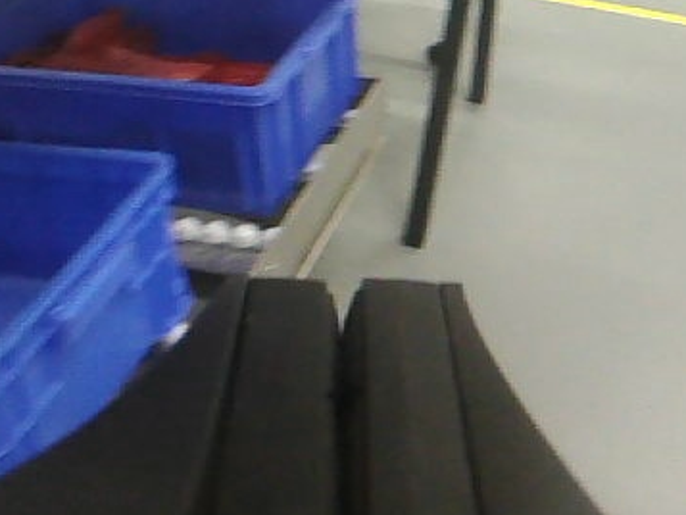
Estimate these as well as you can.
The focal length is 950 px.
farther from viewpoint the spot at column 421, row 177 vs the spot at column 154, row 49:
The spot at column 421, row 177.
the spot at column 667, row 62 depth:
236 centimeters.
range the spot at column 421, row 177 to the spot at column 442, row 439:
156 centimeters.
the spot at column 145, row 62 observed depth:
124 centimeters.
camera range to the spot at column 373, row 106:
131 centimeters.
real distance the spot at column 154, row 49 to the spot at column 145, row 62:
14 centimeters.
